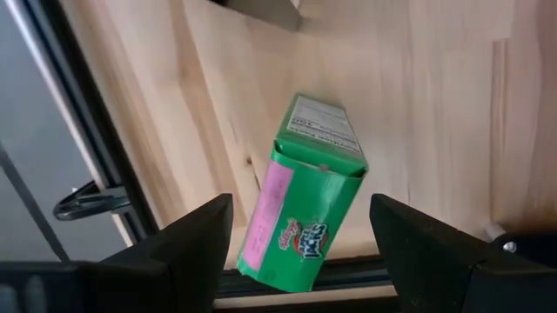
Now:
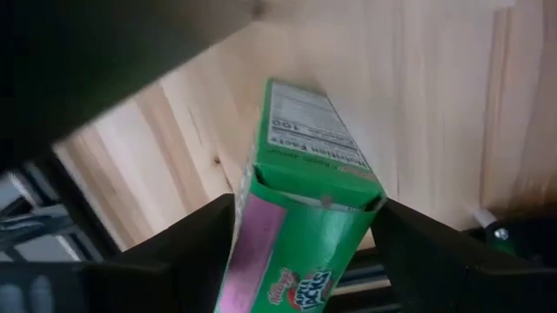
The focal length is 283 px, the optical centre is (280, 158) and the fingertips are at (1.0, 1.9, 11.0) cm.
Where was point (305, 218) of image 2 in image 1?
[307, 177]
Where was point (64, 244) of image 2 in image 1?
[117, 221]
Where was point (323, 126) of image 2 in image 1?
[333, 126]
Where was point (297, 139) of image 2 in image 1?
[309, 130]
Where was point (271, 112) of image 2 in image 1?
[293, 113]
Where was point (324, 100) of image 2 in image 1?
[340, 112]
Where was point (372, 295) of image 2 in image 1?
[378, 301]
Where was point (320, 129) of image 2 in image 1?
[329, 128]
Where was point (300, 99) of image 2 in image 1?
[319, 109]
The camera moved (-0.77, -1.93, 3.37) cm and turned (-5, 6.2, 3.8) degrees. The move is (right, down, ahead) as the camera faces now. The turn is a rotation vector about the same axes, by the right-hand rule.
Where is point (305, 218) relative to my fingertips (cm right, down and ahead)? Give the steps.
Match in image 1: (307, 177)
Lens distortion: small
Without the rotation = (307, 177) rotated by (5, -6.2, -3.8) degrees = (277, 151)
Disparity in y = 151 - 218 = -67 px
Pixels from centre = 151 - 158 = -7 px
Depth = (focal length · move down - pixels from centre · move ahead) / disparity = (283 · (-1.93) - (-7) · 3.37) / (-67) = (-546.19 - (-23.59)) / (-67) = -522.6 / (-67) = 7.8 cm
Right of the camera = (x - centre x) · depth / focal length = (305 - 280) · 7.8 / 283 = 0.7 cm
Down from the camera = (y - centre y) · depth / focal length = (218 - 158) · 7.8 / 283 = 1.7 cm
From the fingertips = (right, down, depth) - fingertips = (0.7, 1.7, 7.8) - (1.0, 1.9, 11.0) = (-0.3, -0.2, -3.2) cm
Between the fingers? maybe
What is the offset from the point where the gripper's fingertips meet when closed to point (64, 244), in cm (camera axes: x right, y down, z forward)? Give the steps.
Match in image 1: (117, 221)
Lens distortion: small
Without the rotation = (117, 221) rotated by (5, -6.2, -3.8) degrees = (81, 211)
Disparity in y = 211 - 244 = -33 px
Pixels from centre = 211 - 158 = 53 px
Depth = (focal length · move down - pixels from centre · move ahead) / disparity = (283 · (-1.93) - 53 · 3.37) / (-33) = (-546.19 - 178.61) / (-33) = -724.8 / (-33) = 22.0 cm
Right of the camera ≈ -17.0 cm
Down from the camera ≈ 6.8 cm
From the fingertips = (right, down, depth) - fingertips = (-17.0, 6.8, 22.0) - (1.0, 1.9, 11.0) = (-18.0, 4.9, 11.0) cm
Between the fingers? no
